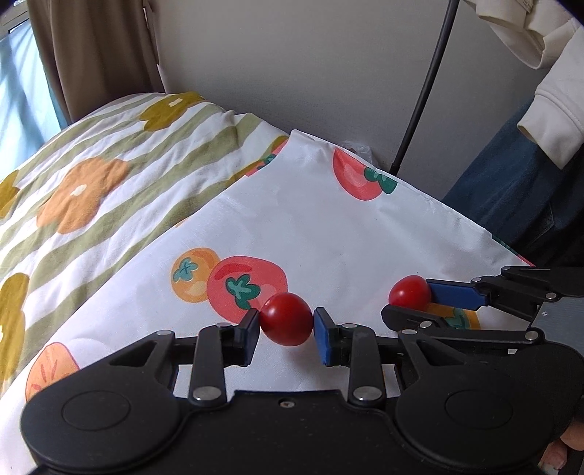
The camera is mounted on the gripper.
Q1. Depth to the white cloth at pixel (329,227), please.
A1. Approx. 232 millimeters

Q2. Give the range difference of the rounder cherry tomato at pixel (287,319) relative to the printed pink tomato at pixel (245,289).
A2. Approx. -55 millimeters

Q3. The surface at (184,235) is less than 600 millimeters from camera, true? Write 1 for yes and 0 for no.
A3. 1

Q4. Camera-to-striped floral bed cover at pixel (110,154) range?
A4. Approx. 597 millimeters

